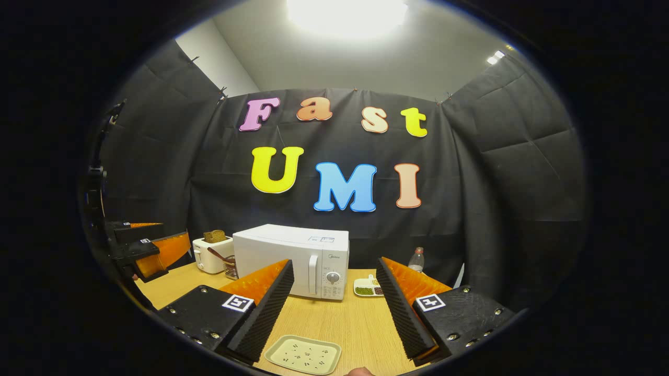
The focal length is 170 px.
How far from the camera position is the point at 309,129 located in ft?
3.247

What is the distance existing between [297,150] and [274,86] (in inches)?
87.64

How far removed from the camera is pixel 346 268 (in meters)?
0.483

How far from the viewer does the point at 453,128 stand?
845 mm

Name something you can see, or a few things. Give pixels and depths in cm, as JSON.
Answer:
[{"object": "handle", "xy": [312, 274], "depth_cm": 44.8}]

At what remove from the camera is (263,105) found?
1025mm

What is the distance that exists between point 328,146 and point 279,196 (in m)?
0.441

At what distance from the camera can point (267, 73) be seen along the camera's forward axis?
1.821 m

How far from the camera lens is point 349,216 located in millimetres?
919

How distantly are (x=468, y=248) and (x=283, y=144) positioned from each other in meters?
1.277

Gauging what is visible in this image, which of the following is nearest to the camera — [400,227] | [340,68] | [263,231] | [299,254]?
[299,254]

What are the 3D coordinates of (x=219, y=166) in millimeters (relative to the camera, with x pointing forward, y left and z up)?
(920, 783, 197)

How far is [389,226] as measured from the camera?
0.898 metres

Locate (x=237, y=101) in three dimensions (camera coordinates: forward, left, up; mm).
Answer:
(1037, 833, 868)

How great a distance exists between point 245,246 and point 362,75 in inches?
101.39

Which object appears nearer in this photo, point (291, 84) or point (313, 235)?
point (313, 235)

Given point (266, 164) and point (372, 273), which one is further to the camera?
point (266, 164)

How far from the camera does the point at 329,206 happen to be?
0.930m
